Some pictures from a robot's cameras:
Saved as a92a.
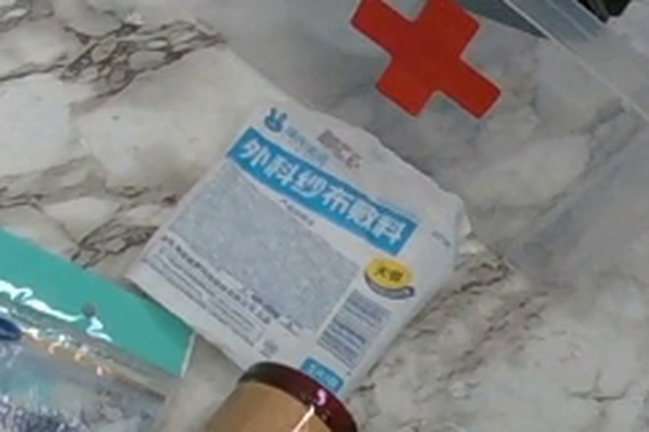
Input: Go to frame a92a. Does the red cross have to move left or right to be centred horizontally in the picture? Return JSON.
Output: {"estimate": "left"}
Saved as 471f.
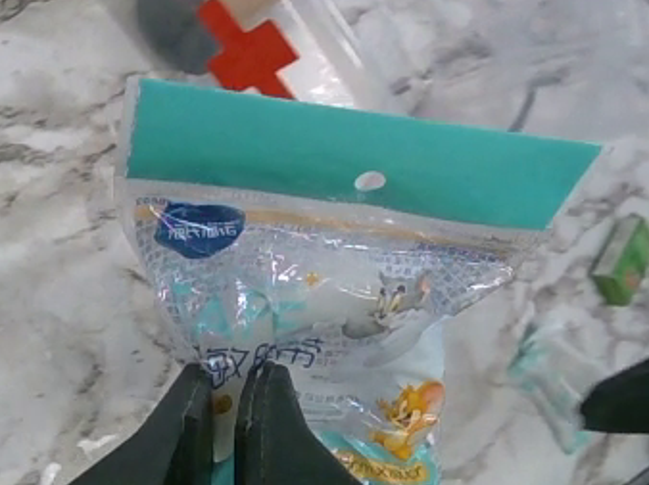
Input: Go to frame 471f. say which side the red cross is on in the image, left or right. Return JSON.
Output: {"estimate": "left"}
